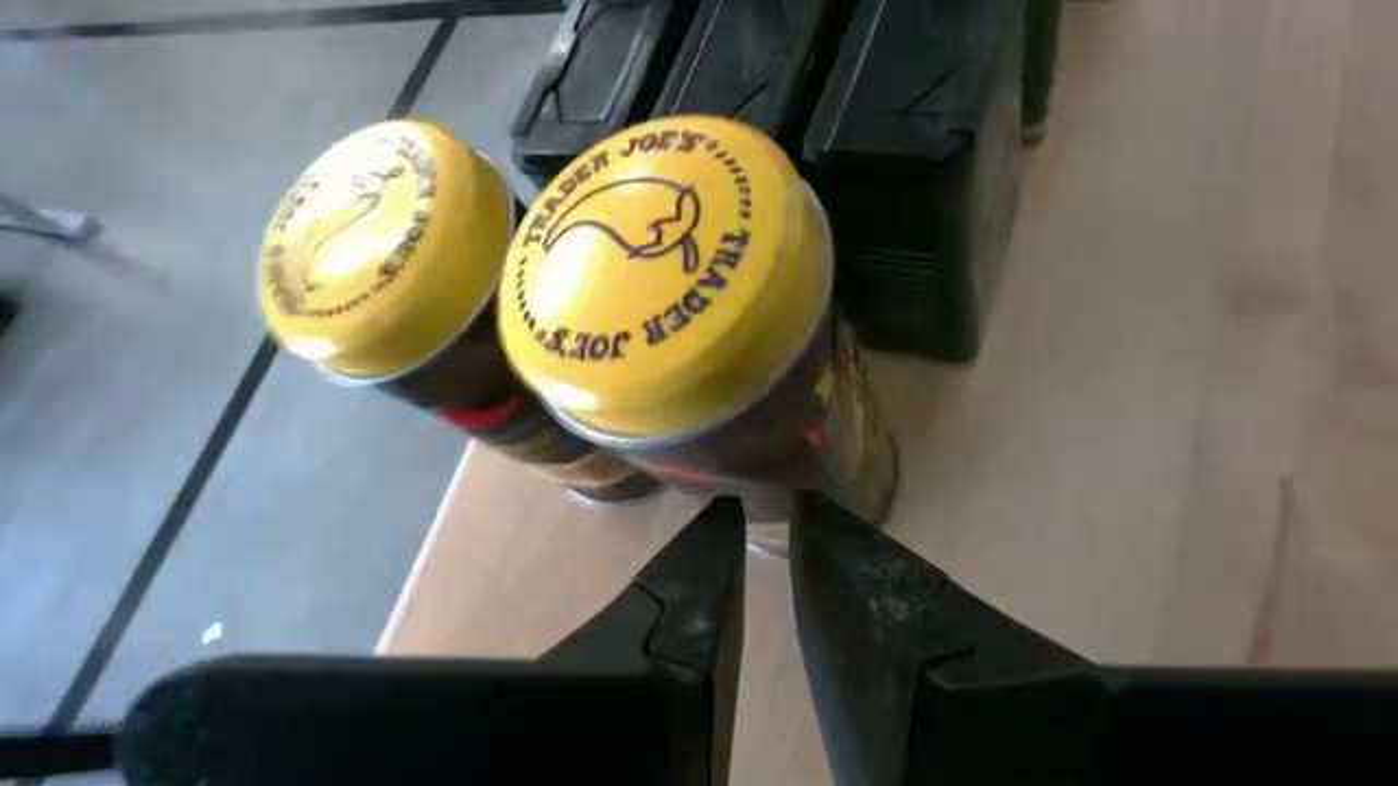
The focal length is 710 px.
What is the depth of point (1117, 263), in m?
0.185
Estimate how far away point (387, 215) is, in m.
0.122
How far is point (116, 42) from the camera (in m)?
2.615
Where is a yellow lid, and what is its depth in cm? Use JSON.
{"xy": [385, 239], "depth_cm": 12.0}
